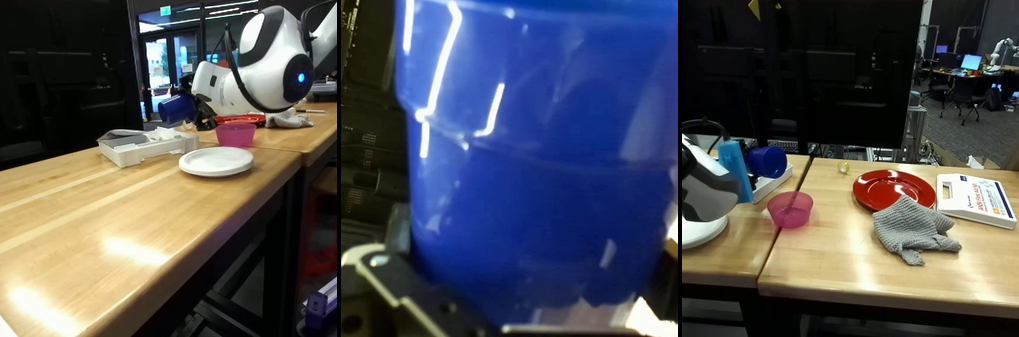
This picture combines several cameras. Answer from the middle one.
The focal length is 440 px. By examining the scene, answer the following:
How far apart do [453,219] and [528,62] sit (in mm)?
46

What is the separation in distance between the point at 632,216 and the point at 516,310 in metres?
0.04

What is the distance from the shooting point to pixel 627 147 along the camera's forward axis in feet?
0.30

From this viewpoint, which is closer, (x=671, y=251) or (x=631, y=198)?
(x=631, y=198)

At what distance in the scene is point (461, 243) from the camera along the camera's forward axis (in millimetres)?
112

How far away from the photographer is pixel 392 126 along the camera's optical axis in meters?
0.99

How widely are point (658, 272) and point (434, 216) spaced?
2.91 inches

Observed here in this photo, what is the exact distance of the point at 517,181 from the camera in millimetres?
96

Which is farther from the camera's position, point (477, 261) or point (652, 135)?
point (477, 261)

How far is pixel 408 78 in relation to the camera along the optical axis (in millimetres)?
98

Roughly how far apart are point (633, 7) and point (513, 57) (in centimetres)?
7.5

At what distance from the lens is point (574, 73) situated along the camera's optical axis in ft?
0.27

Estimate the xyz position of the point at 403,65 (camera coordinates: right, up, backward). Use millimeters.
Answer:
(-24, 24, -98)

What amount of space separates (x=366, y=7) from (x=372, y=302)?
962 millimetres

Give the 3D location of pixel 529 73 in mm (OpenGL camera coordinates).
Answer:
(3, 17, -82)

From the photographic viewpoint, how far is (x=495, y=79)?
0.277ft

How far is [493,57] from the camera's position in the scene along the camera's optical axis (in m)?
0.08

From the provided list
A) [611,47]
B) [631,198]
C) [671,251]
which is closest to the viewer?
[611,47]

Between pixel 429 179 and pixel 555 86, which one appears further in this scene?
pixel 429 179

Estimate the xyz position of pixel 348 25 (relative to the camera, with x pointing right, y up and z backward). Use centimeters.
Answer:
(-35.4, 31.7, -92.4)

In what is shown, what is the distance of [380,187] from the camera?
939mm

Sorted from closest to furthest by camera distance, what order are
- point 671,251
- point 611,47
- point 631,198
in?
point 611,47
point 631,198
point 671,251

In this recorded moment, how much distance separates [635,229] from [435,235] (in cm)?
5.0
